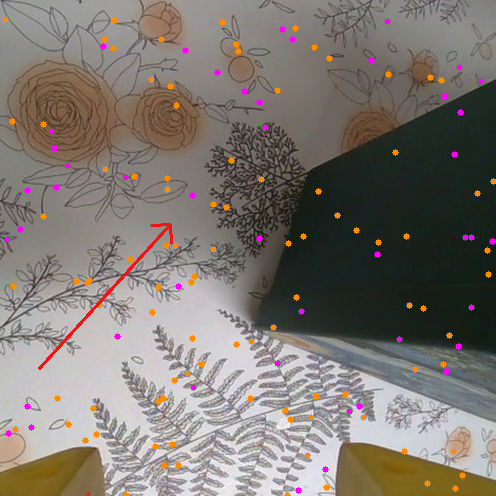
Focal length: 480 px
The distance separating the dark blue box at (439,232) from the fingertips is 8.0 centimetres.
